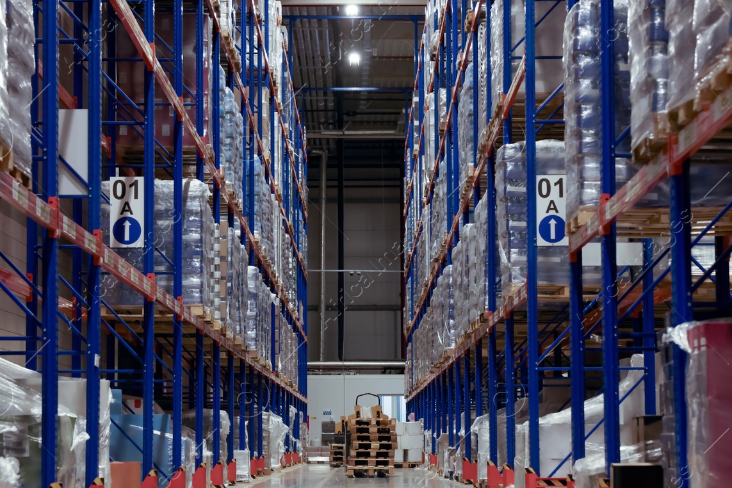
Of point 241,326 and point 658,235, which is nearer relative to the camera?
point 658,235

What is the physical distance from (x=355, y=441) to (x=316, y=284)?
1831cm

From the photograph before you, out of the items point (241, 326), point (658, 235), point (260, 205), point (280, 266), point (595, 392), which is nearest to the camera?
point (658, 235)

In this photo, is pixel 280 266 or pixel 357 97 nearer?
pixel 280 266

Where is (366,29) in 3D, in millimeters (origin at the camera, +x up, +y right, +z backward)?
(6027, 19, -30891)

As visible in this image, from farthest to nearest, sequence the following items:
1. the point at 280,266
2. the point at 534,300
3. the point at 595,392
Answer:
the point at 280,266
the point at 595,392
the point at 534,300

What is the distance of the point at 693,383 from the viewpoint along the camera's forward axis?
235 inches

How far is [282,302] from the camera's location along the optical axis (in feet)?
91.2

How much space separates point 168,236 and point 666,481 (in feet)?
25.0

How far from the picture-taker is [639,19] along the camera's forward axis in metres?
7.49

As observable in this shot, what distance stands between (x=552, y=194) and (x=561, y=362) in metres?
7.70

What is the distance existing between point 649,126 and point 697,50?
3.47 ft

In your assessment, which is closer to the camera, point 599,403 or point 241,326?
point 599,403

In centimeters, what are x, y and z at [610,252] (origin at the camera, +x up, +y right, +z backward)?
(-6, 193, -862)

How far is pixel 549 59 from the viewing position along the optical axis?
11.7 metres

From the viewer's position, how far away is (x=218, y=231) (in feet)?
52.6

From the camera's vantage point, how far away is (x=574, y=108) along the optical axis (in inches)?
369

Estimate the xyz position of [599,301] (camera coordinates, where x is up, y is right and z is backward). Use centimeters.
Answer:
(-65, 263, -1229)

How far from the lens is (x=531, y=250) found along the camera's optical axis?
1116 cm

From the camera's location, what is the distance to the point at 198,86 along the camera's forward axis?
49.7 ft

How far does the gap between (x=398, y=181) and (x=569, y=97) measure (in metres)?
31.8

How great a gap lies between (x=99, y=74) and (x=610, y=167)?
197 inches

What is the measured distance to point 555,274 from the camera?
1131 centimetres
